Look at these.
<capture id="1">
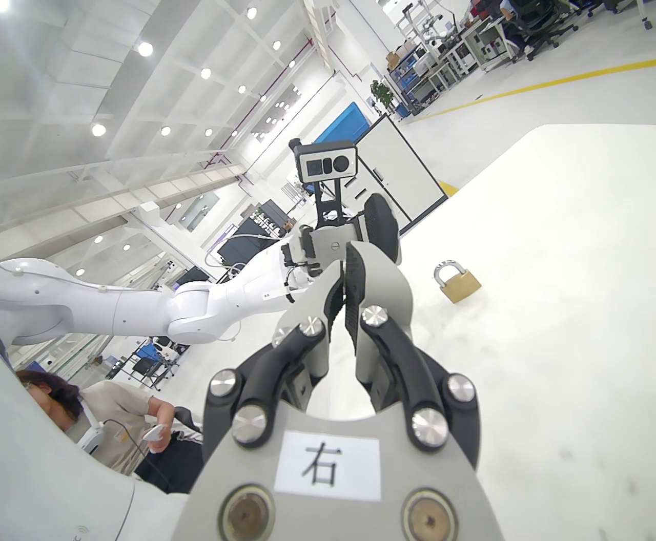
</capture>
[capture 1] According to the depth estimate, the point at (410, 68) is 5.28 meters from the camera.
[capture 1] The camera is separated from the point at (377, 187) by 2.16 meters.
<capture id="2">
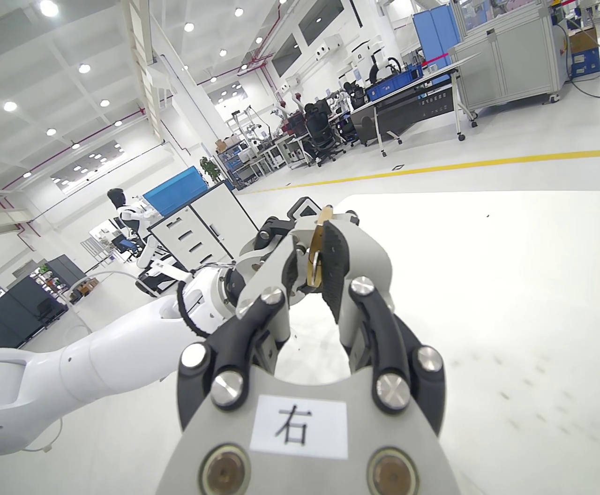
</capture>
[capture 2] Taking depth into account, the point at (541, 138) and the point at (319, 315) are 2.36 meters apart.
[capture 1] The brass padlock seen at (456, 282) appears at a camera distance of 0.32 meters.
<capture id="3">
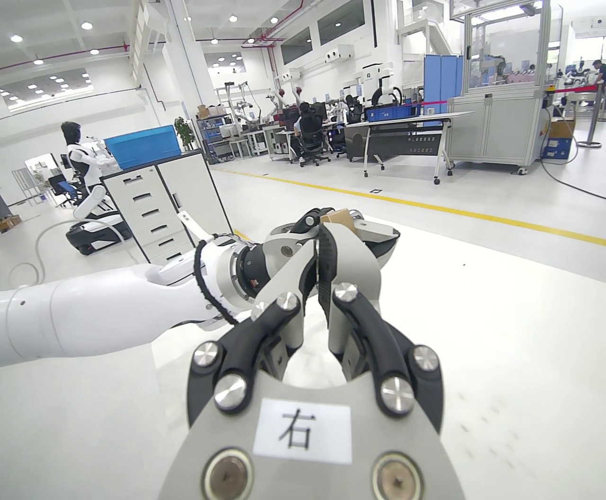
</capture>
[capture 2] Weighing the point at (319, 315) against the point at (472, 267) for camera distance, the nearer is the point at (472, 267).
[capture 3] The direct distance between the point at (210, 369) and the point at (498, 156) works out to 3.38 meters.
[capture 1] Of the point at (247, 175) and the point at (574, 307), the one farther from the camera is the point at (247, 175).
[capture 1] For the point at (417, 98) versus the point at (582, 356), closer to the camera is the point at (582, 356).
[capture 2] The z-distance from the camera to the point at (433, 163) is 2.19 meters.
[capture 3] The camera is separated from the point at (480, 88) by 2.30 meters.
